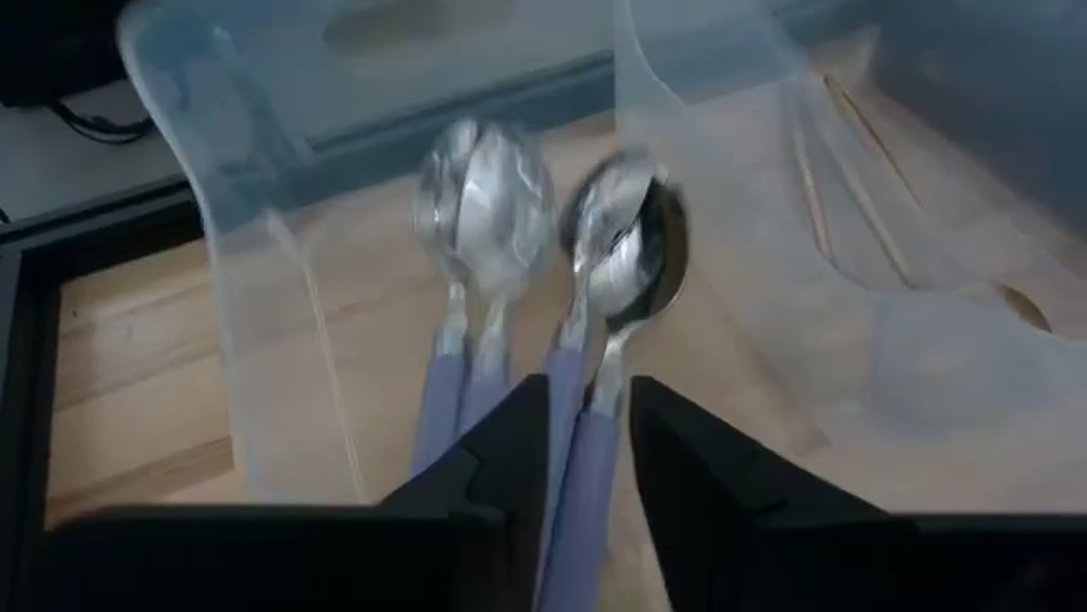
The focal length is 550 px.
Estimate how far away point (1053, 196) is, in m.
0.213
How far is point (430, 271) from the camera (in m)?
0.210
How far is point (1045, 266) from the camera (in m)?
0.204
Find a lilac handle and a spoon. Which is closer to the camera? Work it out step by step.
Lilac handle: at (571, 575), depth ≈ 13.3 cm
Spoon: at (636, 279), depth ≈ 16.1 cm
Comparison: 13.3 < 16.1
Answer: lilac handle
